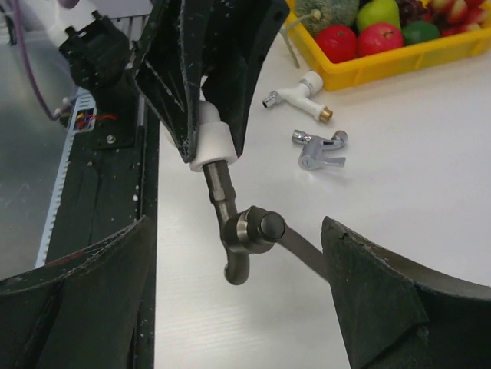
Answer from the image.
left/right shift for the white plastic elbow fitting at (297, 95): 4 in right
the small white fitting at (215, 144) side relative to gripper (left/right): left
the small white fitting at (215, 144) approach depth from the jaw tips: 3 in
